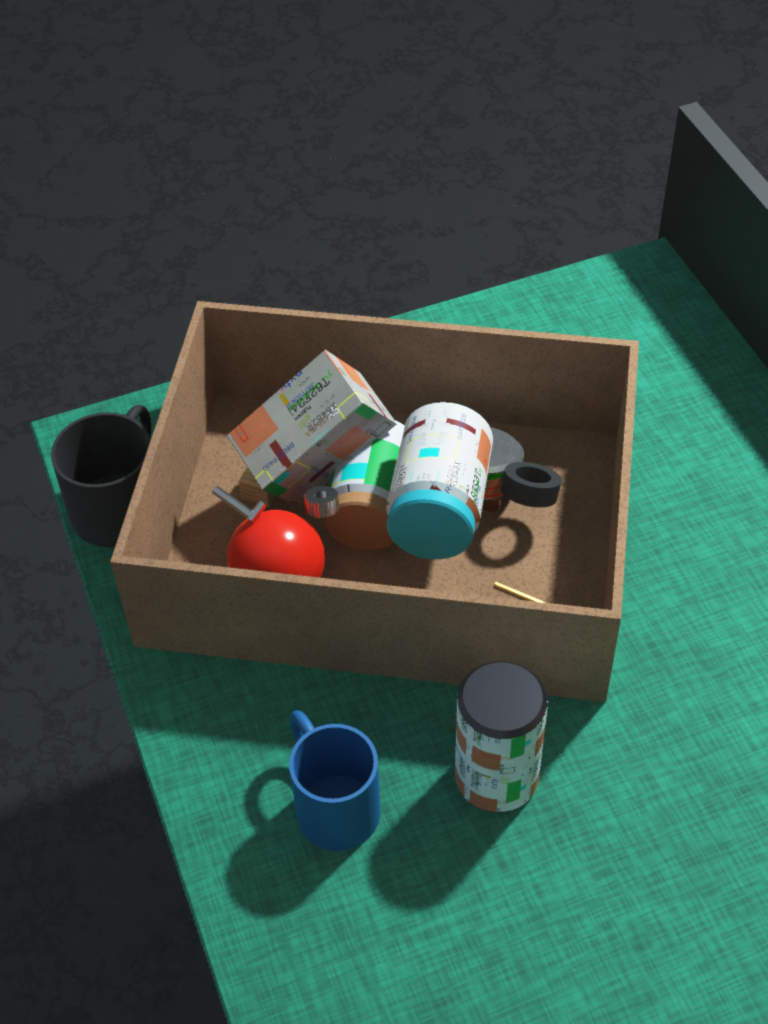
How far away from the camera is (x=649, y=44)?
2.957m

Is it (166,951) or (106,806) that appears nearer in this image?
(166,951)

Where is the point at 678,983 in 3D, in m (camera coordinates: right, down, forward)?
(0.212, 0.340, 1.068)

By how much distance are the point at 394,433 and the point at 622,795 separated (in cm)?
37.3

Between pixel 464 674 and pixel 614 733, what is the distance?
130 mm

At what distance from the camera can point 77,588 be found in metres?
2.148

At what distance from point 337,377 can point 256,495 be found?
0.507 feet

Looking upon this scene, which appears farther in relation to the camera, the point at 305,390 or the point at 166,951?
the point at 166,951

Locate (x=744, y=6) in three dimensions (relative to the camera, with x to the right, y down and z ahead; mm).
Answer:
(738, -1035, 3033)

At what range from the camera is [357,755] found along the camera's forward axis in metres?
1.140

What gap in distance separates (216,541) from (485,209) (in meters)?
1.481

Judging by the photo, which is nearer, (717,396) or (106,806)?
(717,396)

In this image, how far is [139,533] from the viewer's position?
47.87 inches

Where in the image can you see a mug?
(101, 461)

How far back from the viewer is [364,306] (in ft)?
8.213

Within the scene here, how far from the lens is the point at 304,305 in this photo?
250.8 cm

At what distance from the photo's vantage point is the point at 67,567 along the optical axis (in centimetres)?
217.2

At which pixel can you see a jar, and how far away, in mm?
(439, 481), 1181 mm

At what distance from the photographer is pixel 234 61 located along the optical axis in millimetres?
2953
